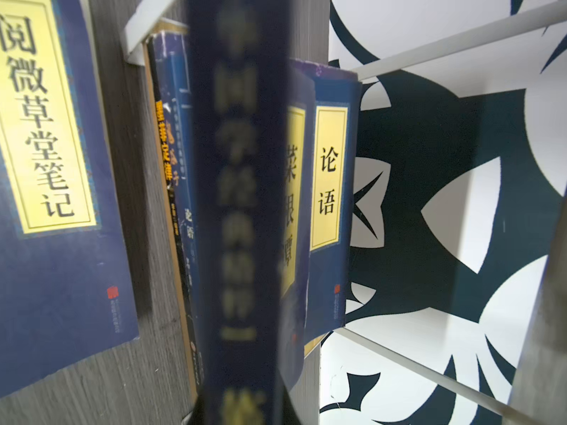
Does the book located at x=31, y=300 lie to the right of the gripper in the frame? Return JSON. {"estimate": false}
If only the gripper can move, must it move right to line up with the label? Return JSON. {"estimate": false}
With the label as the fixed target, is the book moved down or up in the image? Return JSON. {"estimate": "up"}
